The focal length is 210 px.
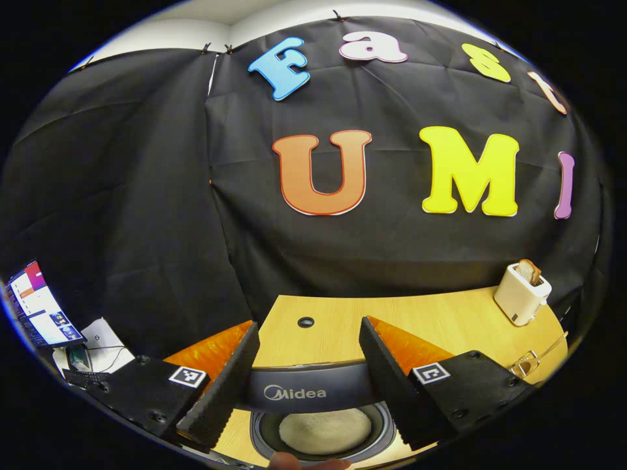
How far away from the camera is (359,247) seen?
659 mm

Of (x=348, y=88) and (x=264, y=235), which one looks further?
(x=264, y=235)

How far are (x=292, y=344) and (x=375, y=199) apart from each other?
1.810ft

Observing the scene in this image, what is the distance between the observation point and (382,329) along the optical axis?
0.399ft

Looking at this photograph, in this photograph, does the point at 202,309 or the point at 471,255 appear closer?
the point at 471,255

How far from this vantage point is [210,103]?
2.072ft

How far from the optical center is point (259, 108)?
638 mm

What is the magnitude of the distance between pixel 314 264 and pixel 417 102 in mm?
702

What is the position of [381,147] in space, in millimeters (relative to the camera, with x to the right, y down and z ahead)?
(201, -292, 538)

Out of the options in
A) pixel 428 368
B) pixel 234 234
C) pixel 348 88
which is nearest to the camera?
pixel 428 368

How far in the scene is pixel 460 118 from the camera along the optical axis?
0.38 meters

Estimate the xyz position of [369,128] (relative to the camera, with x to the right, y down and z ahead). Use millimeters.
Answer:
(170, -362, 532)

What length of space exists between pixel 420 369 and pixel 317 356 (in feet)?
1.70

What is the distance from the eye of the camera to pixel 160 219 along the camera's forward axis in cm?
60.4

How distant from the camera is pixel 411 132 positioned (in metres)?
0.48

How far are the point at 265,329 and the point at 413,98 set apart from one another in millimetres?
942

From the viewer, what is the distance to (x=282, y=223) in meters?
0.72
